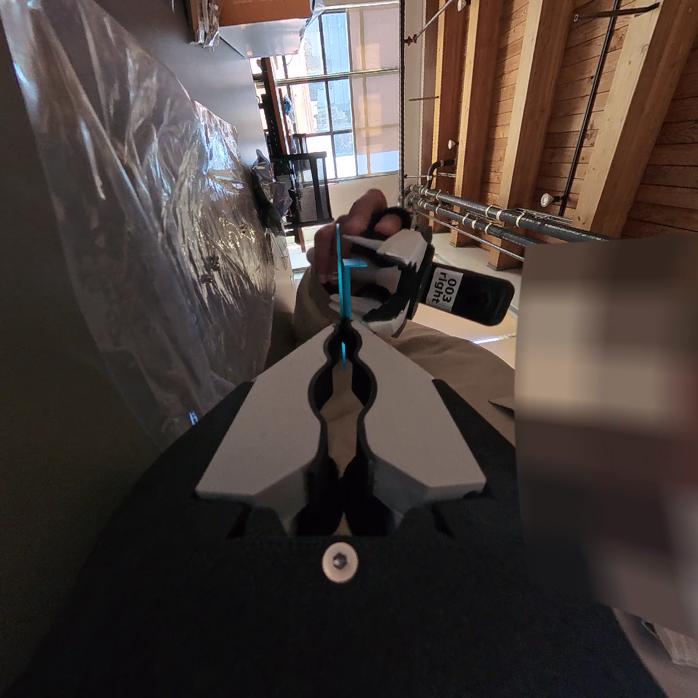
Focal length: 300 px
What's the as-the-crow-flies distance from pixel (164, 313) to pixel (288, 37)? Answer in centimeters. 43.6 cm.
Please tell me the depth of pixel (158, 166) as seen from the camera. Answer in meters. 0.110 m.
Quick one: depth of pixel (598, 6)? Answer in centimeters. 255.0 cm.
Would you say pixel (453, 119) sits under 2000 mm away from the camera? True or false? False.
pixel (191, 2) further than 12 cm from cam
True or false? True.
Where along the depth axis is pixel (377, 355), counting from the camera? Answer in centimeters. 10.7 cm.
